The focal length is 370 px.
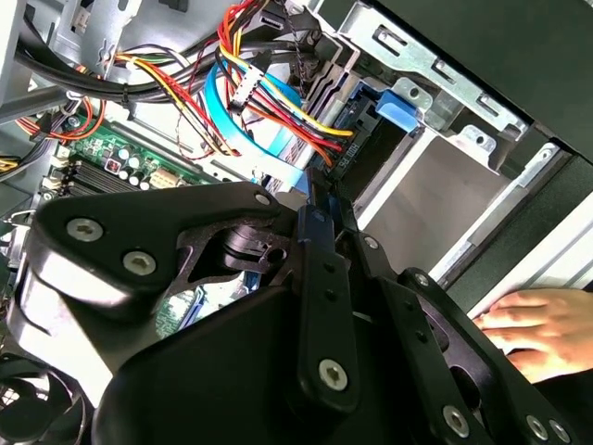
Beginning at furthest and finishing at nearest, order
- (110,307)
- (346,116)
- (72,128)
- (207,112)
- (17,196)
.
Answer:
1. (17,196)
2. (72,128)
3. (207,112)
4. (346,116)
5. (110,307)

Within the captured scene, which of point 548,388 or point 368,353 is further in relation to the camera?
point 548,388

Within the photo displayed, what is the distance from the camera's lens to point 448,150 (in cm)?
24.4

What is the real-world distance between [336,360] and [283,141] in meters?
0.175

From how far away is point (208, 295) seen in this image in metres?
0.360

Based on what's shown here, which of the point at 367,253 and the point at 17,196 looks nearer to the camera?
the point at 367,253

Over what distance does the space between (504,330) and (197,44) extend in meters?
0.393

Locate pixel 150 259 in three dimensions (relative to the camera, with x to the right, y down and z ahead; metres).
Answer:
(-0.028, 0.008, 0.072)

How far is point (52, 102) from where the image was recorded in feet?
0.782

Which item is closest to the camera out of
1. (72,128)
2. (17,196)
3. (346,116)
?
(346,116)

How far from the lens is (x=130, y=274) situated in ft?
0.219

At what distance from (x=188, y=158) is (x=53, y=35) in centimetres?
11.9

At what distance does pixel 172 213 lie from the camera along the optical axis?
86mm

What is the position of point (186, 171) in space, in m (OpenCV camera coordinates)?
(-0.091, -0.041, 0.306)

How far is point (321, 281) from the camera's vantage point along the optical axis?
0.087m

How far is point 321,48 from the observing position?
9.86 inches

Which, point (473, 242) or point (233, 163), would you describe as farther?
point (233, 163)

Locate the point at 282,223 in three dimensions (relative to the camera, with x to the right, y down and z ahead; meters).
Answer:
(-0.004, 0.001, 0.118)

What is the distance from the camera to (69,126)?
0.927 ft

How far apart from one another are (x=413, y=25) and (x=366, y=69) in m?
0.044

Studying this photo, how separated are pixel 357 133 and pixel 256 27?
0.368 ft

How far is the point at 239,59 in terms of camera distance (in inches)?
5.25

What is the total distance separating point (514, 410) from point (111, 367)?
8.4cm
